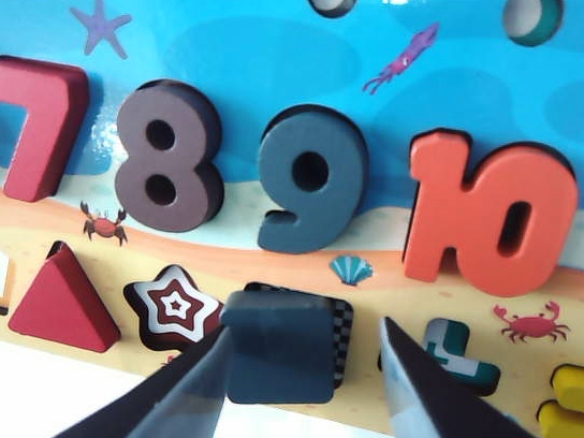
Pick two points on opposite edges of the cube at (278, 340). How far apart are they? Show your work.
True span ≈ 3.3 cm
Opposite edges: (278, 291), (278, 403)
Span in the image = 403 - 291 = 112 px
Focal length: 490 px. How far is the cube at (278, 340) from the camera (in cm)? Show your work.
Distance = focal length × true span / span in the image = 490 × 3.3 / 112 = 14.4 cm
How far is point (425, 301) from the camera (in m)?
0.140
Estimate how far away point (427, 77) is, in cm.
11.6
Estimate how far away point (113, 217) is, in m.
0.148
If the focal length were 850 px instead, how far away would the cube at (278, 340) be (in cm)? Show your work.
Distance = focal length × true span / span in the image = 850 × 3.3 / 112 = 25.0 cm
